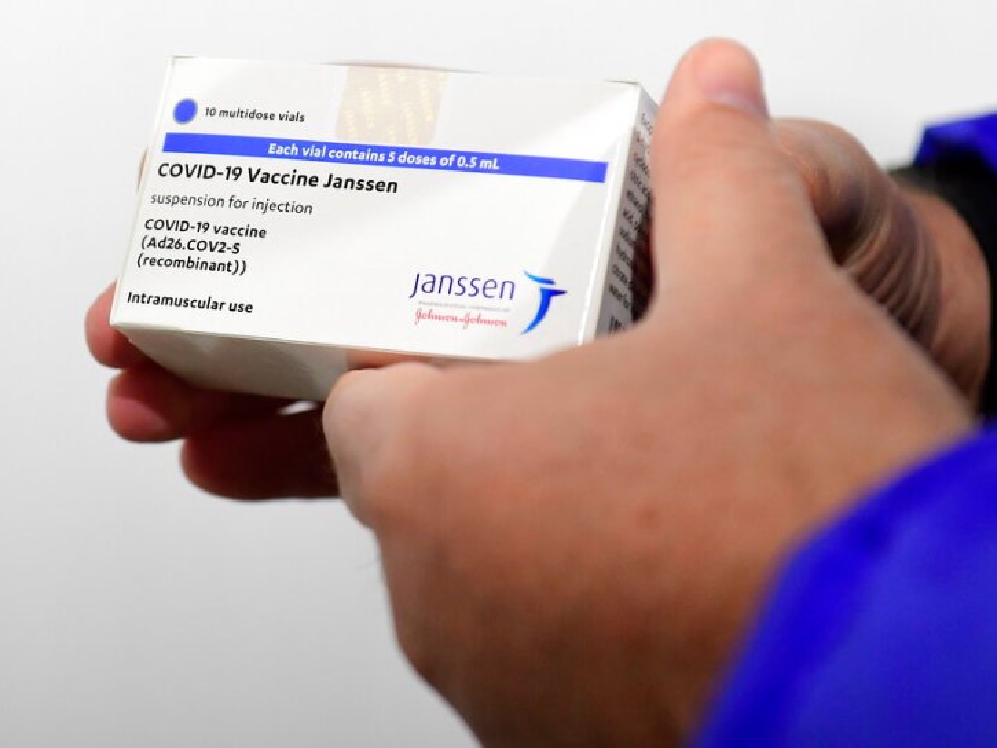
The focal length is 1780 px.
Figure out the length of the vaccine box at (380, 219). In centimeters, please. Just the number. 9.7
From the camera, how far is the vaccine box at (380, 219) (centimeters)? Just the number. 33.2
